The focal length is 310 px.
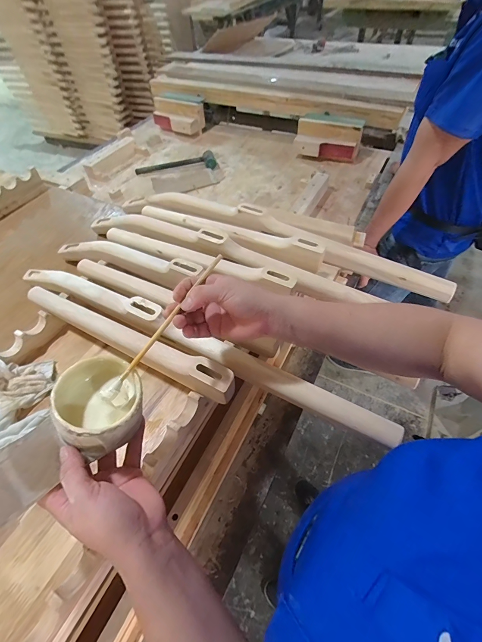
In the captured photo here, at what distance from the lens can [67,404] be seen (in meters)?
0.30

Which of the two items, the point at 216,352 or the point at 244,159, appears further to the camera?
the point at 244,159

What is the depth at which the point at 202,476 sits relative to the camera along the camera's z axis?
51.6 cm

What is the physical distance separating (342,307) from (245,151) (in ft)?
4.03

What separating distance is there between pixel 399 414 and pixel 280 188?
1.11 m

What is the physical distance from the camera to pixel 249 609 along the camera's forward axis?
3.360 ft

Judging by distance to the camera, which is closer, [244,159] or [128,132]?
[244,159]

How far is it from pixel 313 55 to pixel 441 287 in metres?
2.31

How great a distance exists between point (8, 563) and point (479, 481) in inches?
19.90

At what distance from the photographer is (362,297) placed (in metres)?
0.51

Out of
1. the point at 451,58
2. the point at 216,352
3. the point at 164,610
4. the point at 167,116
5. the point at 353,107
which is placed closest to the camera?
the point at 164,610

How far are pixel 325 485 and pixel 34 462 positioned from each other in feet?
3.96

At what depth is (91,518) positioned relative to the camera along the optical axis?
0.25 meters

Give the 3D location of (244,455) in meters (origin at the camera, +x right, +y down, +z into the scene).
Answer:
(0.007, 0.266, 0.609)

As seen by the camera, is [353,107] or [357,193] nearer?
[357,193]

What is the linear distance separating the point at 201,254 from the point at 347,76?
4.293 feet

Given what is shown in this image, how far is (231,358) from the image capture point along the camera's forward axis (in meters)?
0.45

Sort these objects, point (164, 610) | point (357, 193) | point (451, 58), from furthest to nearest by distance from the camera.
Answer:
point (357, 193) → point (451, 58) → point (164, 610)

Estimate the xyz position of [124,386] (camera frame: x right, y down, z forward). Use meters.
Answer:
(-0.121, 0.068, 0.322)

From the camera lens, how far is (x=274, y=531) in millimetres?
1156

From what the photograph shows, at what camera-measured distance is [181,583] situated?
0.26m

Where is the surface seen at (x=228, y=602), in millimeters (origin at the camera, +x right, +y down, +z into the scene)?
(-41, 944, 1034)

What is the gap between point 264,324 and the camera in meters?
0.36
